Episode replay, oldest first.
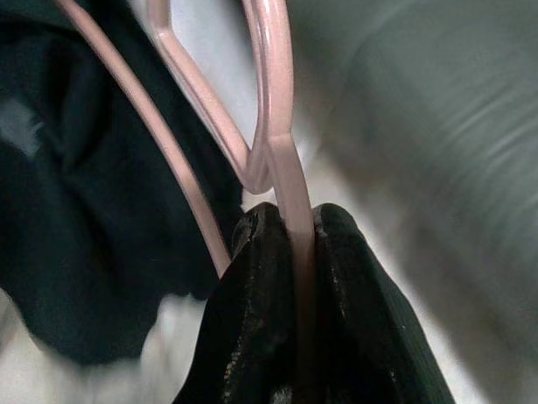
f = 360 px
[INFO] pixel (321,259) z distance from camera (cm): 7.4
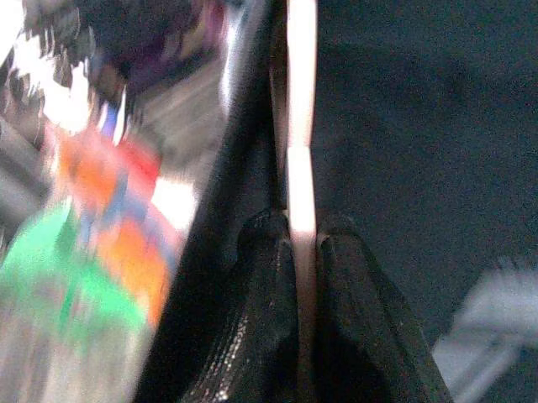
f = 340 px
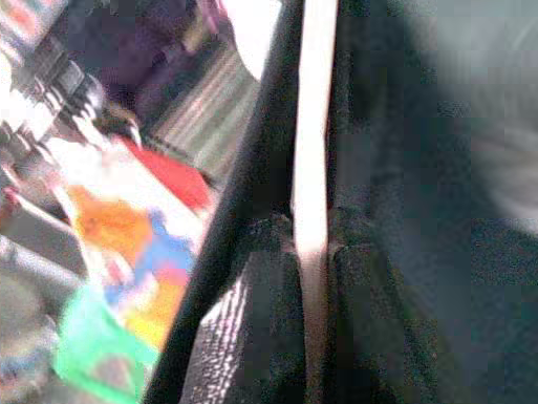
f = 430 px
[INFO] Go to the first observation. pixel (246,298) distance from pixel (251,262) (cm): 0.9
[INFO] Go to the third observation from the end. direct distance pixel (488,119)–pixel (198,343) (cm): 48.9
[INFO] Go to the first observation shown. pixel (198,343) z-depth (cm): 6.3
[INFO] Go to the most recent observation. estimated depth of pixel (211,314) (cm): 6.9
